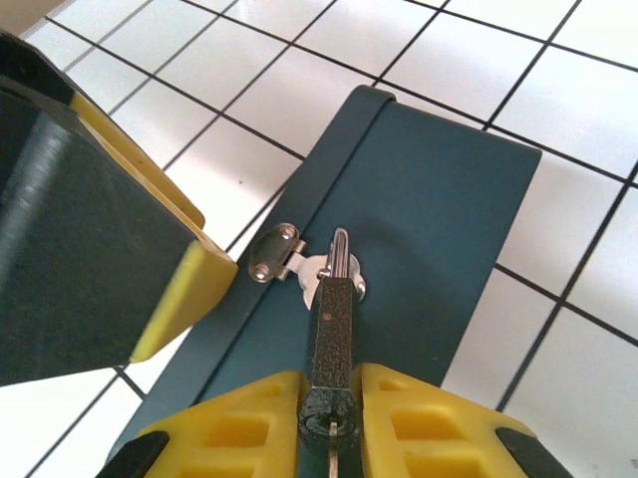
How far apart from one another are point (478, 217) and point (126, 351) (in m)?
0.109

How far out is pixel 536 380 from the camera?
218mm

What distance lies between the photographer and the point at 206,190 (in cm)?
31.3

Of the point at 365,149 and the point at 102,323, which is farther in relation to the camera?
the point at 365,149

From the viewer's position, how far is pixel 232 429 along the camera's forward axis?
0.072m

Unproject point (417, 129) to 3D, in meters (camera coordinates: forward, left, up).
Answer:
(0.146, -0.037, 0.042)

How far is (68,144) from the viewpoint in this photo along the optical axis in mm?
69

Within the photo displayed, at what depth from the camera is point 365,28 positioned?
0.366m

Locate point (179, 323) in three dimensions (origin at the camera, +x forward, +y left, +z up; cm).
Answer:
(10.1, 3.6, -2.1)

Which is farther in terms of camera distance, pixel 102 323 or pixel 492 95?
pixel 492 95

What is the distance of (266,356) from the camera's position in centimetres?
12.2

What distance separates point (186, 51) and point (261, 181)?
0.191 meters

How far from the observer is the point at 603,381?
0.697 feet

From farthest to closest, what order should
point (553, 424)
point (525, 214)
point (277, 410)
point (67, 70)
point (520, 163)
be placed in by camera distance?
point (67, 70) > point (525, 214) > point (553, 424) > point (520, 163) > point (277, 410)

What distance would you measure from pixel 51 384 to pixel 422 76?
1.189ft

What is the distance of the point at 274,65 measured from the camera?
0.363 metres

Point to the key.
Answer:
(332, 461)

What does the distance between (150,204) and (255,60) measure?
33.4 cm
